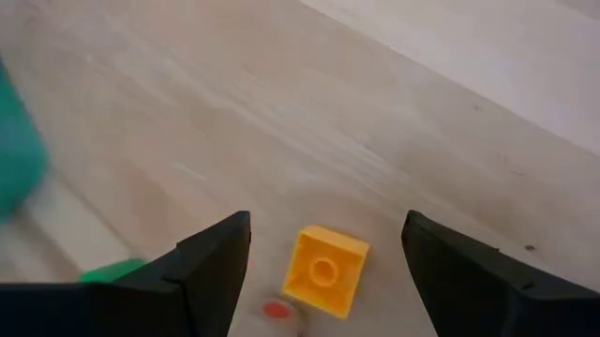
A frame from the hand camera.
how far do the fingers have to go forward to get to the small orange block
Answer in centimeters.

2.2

